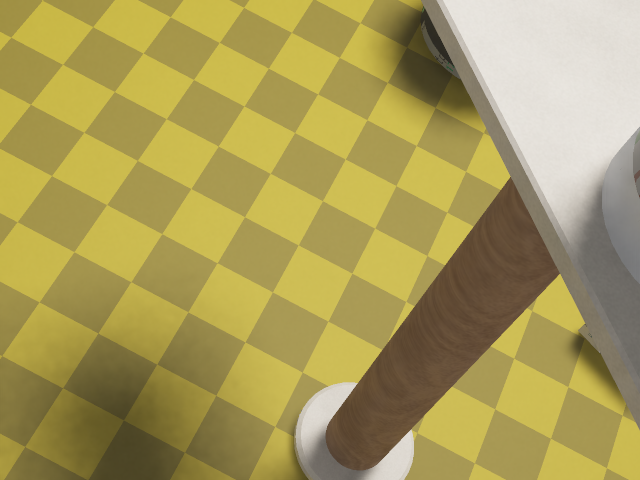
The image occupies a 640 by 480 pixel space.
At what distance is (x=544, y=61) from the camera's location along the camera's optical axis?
26.2 centimetres

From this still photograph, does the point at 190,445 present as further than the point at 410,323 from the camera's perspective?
Yes

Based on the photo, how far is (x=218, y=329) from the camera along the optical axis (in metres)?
0.51

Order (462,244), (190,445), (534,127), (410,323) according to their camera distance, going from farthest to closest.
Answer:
1. (190,445)
2. (410,323)
3. (462,244)
4. (534,127)

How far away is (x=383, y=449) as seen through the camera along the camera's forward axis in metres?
0.46

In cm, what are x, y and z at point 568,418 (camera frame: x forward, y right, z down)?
(53.2, 12.5, 9.0)

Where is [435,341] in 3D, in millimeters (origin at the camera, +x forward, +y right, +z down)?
(367, 40, 35)

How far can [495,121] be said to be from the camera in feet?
0.83

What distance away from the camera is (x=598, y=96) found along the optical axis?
261 millimetres

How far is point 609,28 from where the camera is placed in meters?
0.27

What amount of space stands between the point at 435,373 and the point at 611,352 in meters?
0.16

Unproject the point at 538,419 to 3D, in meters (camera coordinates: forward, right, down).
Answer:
(0.528, 0.109, 0.089)

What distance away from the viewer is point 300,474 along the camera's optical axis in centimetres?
48.5

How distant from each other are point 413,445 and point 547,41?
0.28 m

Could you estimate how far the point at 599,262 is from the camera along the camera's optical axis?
237mm

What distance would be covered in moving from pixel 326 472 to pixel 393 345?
0.11 metres

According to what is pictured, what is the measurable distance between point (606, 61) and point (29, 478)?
310 millimetres

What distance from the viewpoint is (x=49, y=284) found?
50.0 cm

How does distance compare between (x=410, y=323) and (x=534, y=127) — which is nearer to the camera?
(x=534, y=127)

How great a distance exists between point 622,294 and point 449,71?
15.65 inches

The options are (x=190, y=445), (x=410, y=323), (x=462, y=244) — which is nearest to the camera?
(x=462, y=244)

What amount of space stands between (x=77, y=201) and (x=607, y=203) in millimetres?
338
